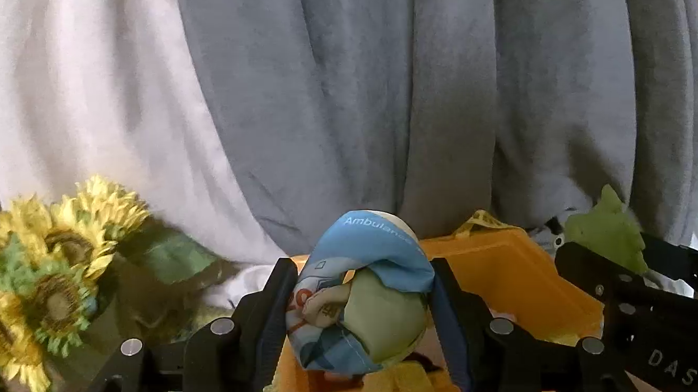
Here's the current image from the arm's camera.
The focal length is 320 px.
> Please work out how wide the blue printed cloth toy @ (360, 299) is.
4.5 cm
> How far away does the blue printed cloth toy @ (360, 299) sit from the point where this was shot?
9.9 cm
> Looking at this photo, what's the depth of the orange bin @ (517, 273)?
34.9 cm
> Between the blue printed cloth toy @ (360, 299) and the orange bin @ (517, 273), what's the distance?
32.2 cm
